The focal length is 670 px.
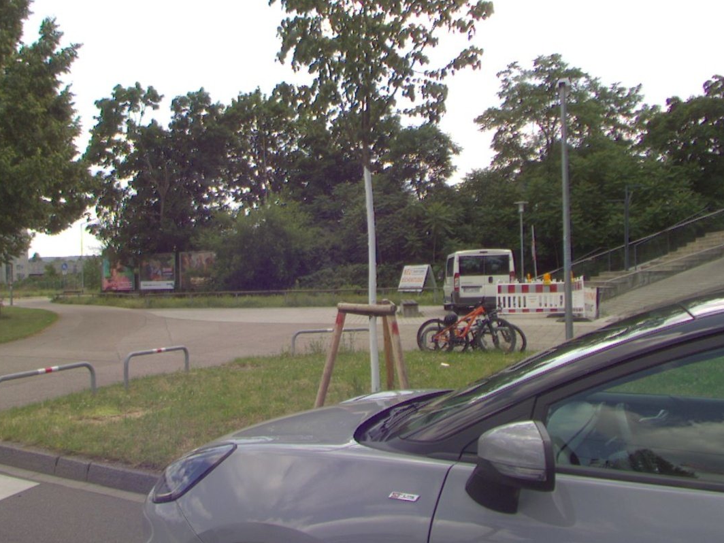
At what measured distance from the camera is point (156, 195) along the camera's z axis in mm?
51633

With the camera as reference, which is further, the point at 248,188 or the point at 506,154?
the point at 248,188

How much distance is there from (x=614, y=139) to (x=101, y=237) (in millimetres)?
38209

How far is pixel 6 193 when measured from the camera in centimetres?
1708

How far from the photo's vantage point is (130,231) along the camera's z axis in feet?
163

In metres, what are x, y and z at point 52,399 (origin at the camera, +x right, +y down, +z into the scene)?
(-3.98, 1.57, 8.10)

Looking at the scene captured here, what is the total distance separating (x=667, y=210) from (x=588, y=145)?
7324mm

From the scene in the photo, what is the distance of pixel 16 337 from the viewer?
17.0m

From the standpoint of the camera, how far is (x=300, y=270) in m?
46.2

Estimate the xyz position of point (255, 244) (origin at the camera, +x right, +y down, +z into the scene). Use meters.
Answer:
(-7.00, -1.67, 43.01)

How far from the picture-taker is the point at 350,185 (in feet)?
165

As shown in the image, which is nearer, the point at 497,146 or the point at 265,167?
the point at 497,146

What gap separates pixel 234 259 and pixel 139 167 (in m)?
14.0

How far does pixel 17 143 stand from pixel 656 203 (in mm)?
34553

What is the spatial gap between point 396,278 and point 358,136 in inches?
1496

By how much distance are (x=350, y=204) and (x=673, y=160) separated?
68.4 feet

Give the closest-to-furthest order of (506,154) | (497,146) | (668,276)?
(668,276) → (506,154) → (497,146)

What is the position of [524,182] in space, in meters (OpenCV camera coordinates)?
(10.53, -5.59, 46.02)

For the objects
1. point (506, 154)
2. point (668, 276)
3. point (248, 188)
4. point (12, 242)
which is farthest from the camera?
point (248, 188)

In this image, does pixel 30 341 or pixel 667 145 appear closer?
pixel 30 341

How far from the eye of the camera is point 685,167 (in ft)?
147

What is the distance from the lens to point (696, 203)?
4005cm

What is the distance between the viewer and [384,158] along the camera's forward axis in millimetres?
48775
